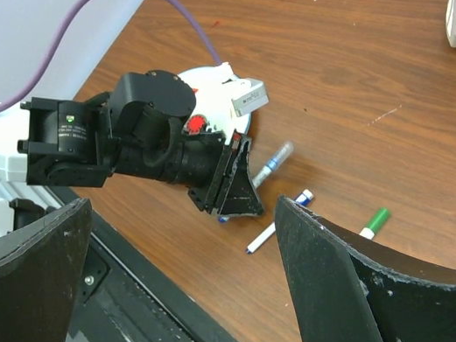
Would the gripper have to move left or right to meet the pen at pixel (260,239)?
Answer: right
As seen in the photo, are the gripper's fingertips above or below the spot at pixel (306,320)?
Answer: above
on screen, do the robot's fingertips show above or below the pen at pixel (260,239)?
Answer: above
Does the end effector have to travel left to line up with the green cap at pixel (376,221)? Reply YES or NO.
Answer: NO
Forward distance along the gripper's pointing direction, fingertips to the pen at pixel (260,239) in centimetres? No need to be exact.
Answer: 13 centimeters
